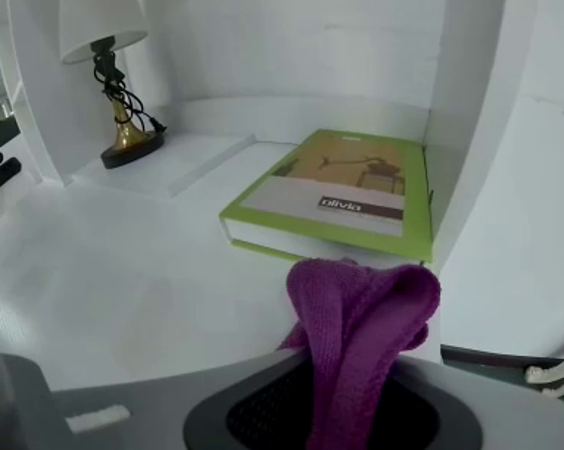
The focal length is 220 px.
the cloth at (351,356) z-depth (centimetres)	7.5
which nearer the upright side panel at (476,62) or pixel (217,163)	upright side panel at (476,62)
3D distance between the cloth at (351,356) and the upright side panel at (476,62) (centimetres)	15.9
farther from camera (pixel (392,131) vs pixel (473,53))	pixel (392,131)
